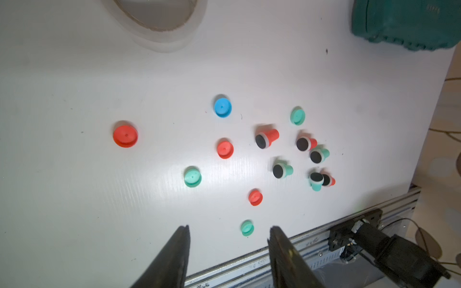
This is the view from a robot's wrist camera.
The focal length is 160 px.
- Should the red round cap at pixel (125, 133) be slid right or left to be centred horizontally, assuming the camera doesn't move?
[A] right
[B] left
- A
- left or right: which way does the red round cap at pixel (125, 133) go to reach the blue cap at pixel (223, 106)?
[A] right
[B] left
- A
